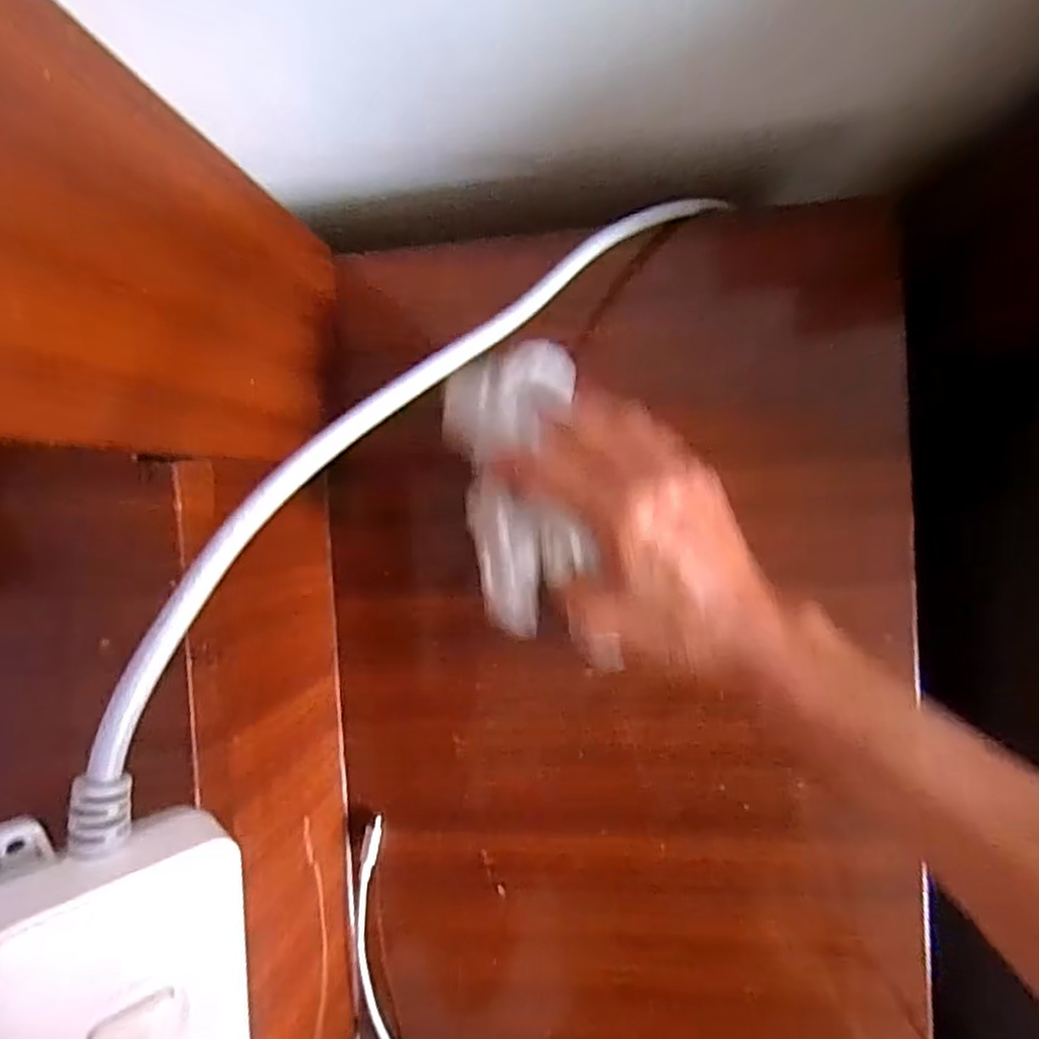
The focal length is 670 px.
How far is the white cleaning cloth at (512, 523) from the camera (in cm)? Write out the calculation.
Edge pixels: (501, 349), (533, 637)
True span ≈ 13.2 cm
Span in the image = √((533 − 501)² + (637 − 349)²) = 290 px
Distance from the camera = focal length × true span ÷ span in the image = 670 × 13.2 ÷ 290 = 30.5 cm
